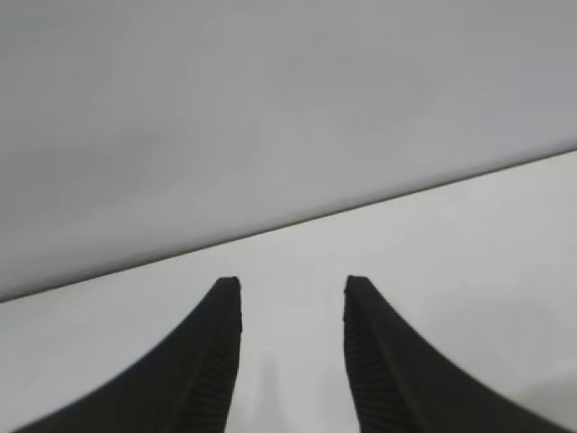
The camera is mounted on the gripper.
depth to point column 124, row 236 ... 0.322 m
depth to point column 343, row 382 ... 0.301 m
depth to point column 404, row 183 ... 0.383 m
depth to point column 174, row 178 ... 0.286 m
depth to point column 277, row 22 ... 0.212 m
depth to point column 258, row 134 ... 0.277 m
